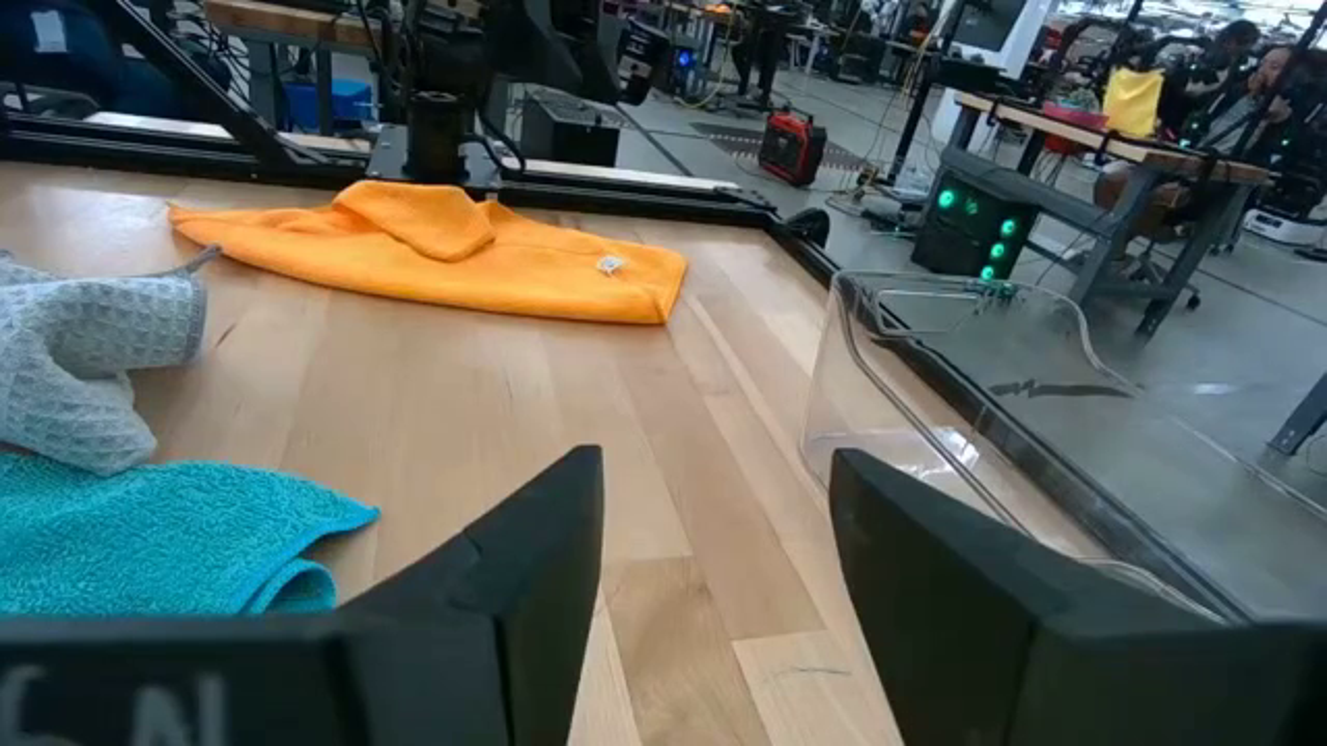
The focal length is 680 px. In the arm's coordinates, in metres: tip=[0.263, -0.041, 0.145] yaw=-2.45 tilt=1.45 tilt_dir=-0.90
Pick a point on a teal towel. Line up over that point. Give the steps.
Teal towel: at (177, 537)
Where the gripper would land: below the picture
Offset right in the picture ≈ -0.176 m
Offset up in the picture ≈ 0.107 m
Picture right, in the arm's axes = (cos(yaw), sin(yaw)) = (cos(-2.45), sin(-2.45)) = (-0.770, -0.638)
Picture up, in the arm's axes = (-sin(yaw), cos(yaw)) = (0.638, -0.770)
Move = offset right × picture right + offset up × picture up = -0.176 × (-0.770, -0.638) + 0.107 × (0.638, -0.770) = (0.204, 0.030) m
Goal = tip + move = (0.263, -0.041) + (0.204, 0.030) = (0.467, -0.011) m
Length of the move = √(0.204² + 0.030²) = 0.206 m
Lined up before moving (within 0.02 m)? 0.206 ≥ 0.02, so no
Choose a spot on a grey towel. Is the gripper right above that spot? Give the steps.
Grey towel: at (90, 330)
Where the gripper would land: below the picture
Offset right in the picture ≈ -0.241 m
Offset up in the picture ≈ 0.166 m
Picture right, in the arm's axes = (cos(yaw), sin(yaw)) = (cos(-2.45), sin(-2.45)) = (-0.770, -0.638)
Picture up, in the arm's axes = (-sin(yaw), cos(yaw)) = (0.638, -0.770)
Move = offset right × picture right + offset up × picture up = -0.241 × (-0.770, -0.638) + 0.166 × (0.638, -0.770) = (0.291, 0.026) m
Goal = tip + move = (0.263, -0.041) + (0.291, 0.026) = (0.554, -0.015) m
Length of the move = √(0.291² + 0.026²) = 0.292 m
Lined up (within 0.02 m)? 0.292 ≥ 0.02, so no
